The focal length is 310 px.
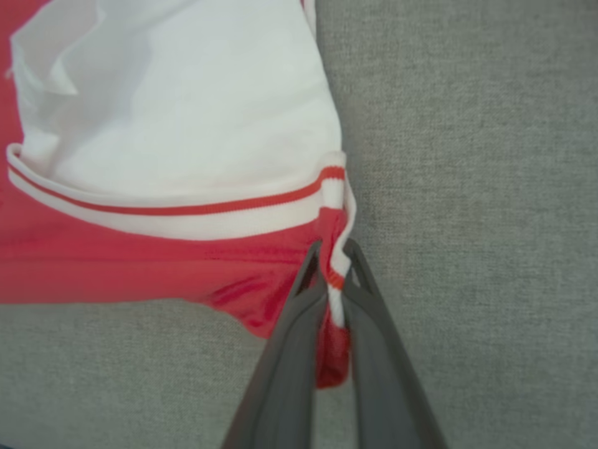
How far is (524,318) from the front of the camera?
0.334 feet

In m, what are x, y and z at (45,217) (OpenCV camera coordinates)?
(-0.112, -0.003, 0.140)

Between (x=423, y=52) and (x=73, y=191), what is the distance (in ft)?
0.506

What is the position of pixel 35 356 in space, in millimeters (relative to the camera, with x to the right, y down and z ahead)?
(-133, 67, 159)

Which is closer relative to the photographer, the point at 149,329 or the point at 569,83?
the point at 569,83

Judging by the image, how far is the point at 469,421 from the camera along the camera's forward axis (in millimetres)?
107

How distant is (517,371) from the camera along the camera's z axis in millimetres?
103

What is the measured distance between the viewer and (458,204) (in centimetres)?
10.7

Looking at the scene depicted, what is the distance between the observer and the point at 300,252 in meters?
0.114

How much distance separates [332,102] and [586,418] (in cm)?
14.8

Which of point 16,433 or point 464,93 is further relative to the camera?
point 16,433

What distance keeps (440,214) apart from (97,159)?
0.142 meters

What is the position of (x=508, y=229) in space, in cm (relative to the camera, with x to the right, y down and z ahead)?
(7.5, 0.2, 10.3)

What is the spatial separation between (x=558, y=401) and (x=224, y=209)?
0.465ft

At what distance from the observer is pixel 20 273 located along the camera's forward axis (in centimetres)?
14.3

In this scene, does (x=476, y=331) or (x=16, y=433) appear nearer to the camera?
(x=476, y=331)

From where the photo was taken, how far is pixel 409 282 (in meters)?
0.111

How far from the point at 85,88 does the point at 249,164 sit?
81 mm

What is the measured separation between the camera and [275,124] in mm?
119

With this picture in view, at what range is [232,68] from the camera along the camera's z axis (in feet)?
0.408

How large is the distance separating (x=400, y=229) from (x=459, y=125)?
44 millimetres
